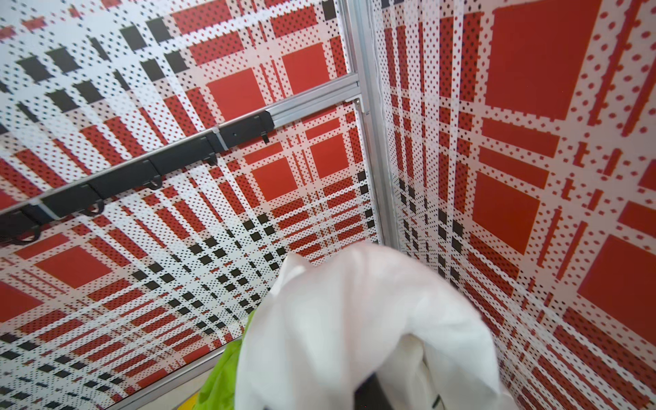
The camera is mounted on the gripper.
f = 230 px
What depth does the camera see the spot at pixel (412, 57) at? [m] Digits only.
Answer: 0.284
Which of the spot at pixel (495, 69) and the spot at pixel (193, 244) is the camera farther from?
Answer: spot at pixel (193, 244)
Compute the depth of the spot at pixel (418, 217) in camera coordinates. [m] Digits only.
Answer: 0.431
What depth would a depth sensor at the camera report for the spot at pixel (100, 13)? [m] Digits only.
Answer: 0.262
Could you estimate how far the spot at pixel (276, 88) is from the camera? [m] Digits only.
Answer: 0.359
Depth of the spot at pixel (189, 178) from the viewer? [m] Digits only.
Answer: 0.381
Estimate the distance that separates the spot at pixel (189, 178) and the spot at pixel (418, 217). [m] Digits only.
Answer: 0.408
